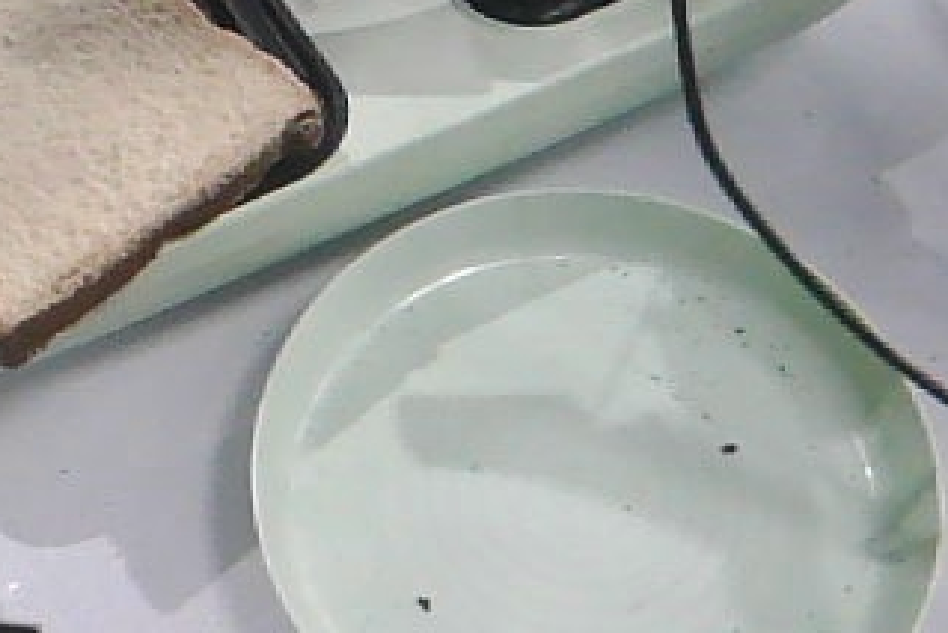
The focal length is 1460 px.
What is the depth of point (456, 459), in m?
0.423
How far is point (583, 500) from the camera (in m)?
0.416
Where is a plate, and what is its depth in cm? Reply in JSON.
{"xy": [566, 438], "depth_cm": 42.6}
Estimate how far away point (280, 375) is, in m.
0.416
